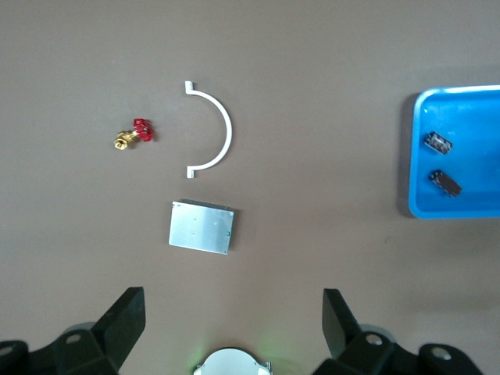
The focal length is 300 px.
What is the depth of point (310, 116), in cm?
63.2
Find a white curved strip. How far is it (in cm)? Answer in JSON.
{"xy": [190, 91], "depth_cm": 61.5}
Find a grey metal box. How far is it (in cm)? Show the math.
Pixel: (200, 226)
Edge pixels: (171, 221), (231, 231)
Size in the image = √((231 - 171)² + (231 - 221)²) = 61 px
Physical size ≈ 13.0 cm
Depth = focal length × physical size / size in the image = 300 × 13.0 / 61 = 63.9 cm
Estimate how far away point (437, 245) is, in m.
0.677
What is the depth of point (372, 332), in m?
0.109
